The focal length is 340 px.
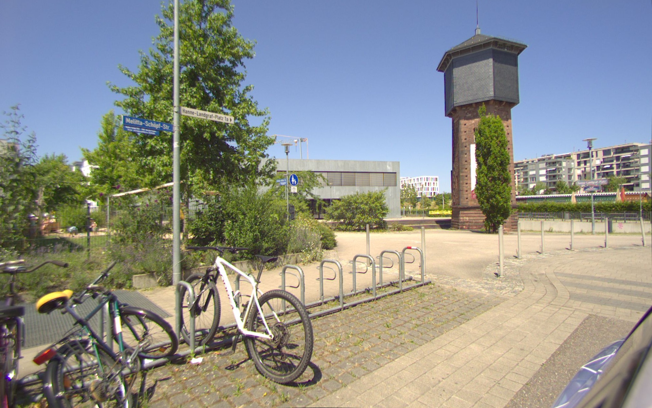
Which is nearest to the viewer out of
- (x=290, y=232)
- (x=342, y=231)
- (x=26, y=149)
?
(x=26, y=149)

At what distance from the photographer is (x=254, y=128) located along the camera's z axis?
11.5m

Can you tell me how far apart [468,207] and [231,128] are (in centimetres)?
2814

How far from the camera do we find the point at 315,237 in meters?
10.2

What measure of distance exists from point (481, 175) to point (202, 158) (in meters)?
15.1

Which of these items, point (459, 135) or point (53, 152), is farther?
point (53, 152)

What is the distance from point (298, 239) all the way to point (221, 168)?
3503 millimetres

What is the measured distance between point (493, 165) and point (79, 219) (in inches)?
916

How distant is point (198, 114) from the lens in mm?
6814

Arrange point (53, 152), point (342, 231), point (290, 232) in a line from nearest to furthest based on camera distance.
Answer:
point (290, 232) → point (342, 231) → point (53, 152)

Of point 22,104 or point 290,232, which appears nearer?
point 22,104

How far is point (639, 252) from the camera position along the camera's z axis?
32.5 feet

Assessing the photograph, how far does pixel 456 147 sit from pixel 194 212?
33.0m

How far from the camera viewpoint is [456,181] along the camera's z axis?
35.2m

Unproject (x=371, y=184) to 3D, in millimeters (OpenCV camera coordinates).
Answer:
(7352, -2165, 49634)

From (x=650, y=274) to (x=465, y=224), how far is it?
26868 millimetres

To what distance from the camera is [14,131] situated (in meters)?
6.45

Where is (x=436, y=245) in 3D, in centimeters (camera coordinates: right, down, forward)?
(417, 158, 1226)

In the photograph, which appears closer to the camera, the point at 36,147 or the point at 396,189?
the point at 36,147

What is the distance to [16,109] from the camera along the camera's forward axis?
634 centimetres

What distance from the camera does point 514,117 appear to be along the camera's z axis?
107 feet

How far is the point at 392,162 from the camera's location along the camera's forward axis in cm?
5050

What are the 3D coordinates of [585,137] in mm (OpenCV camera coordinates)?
(13459, -3049, 17191)
